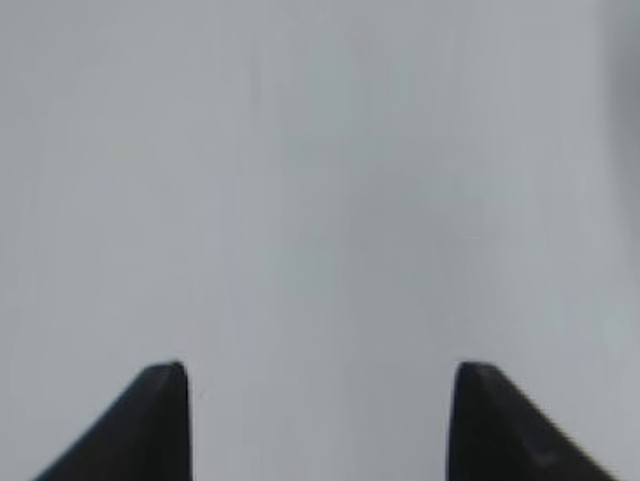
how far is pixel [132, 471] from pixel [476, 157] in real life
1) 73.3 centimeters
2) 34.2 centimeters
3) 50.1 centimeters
2

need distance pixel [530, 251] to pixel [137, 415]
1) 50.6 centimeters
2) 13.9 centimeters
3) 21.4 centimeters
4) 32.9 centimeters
4

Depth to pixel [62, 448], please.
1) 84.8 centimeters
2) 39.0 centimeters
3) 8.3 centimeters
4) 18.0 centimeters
2

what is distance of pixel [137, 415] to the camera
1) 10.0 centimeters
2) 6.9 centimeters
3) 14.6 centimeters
1

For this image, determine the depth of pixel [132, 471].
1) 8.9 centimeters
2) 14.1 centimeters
1

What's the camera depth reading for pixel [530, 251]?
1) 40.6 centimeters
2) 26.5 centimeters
1

